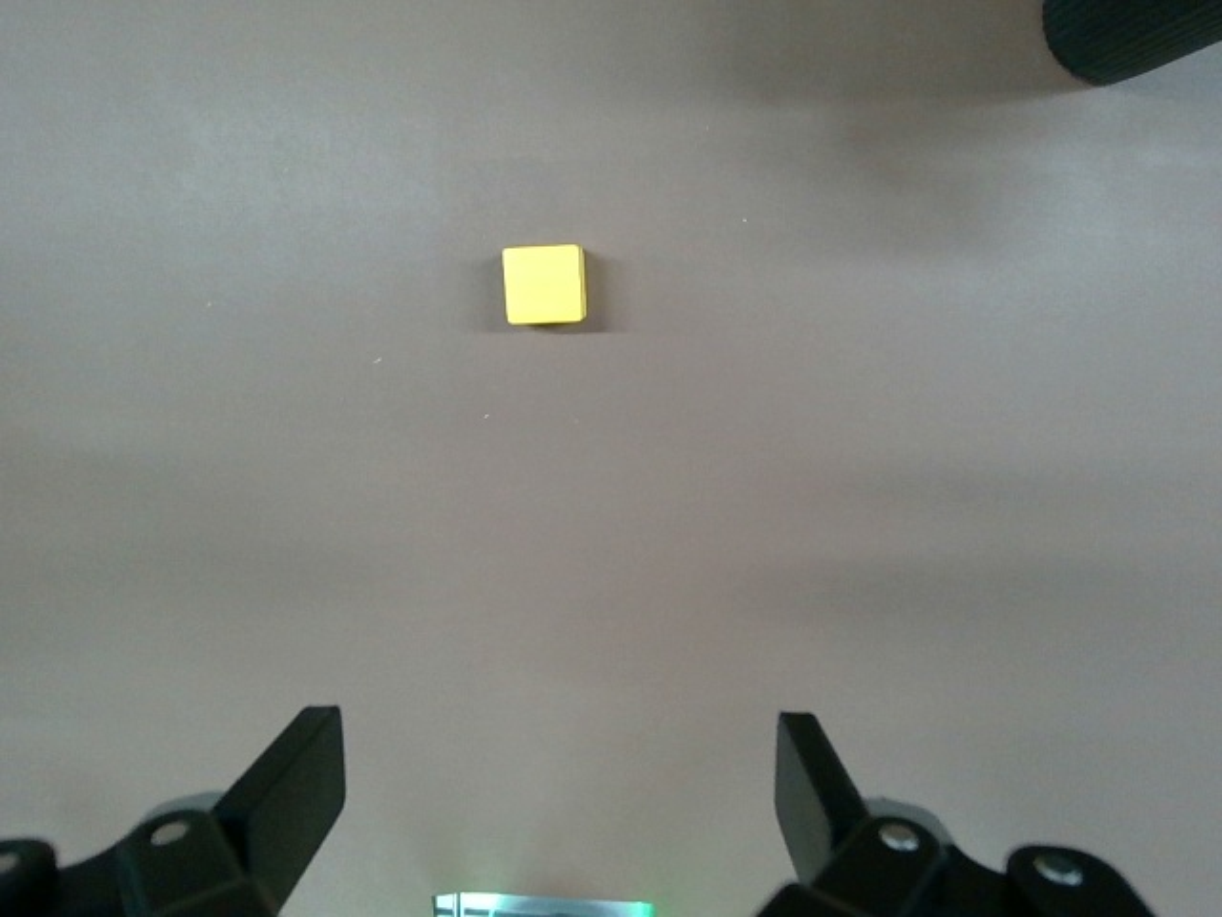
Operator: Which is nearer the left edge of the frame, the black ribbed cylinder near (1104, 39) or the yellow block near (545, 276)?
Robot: the yellow block
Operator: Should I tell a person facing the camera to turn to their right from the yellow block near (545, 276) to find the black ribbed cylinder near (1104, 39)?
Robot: no
